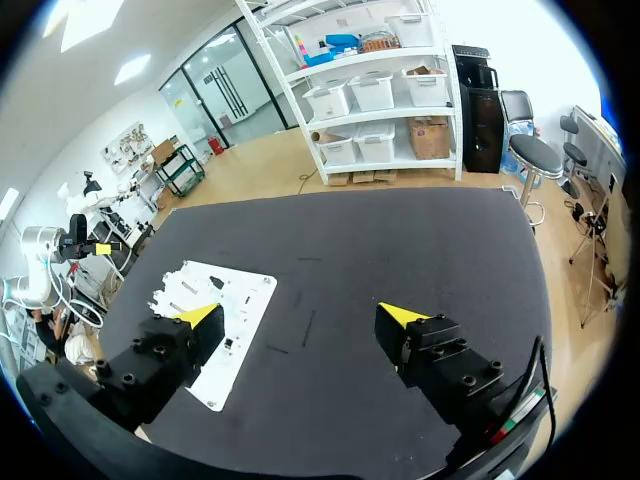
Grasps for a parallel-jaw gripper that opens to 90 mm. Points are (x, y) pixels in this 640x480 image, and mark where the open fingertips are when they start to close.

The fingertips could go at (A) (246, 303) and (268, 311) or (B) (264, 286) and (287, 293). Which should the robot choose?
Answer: A

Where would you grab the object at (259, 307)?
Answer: [[247, 325], [265, 287]]

